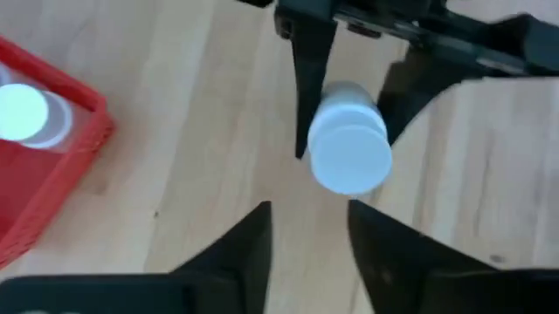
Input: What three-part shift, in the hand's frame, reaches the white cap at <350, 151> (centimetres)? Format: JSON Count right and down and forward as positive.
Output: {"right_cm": 1.9, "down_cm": -1.8, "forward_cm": 1.7}
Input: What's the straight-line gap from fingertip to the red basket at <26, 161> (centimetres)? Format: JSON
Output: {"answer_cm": 25.1}
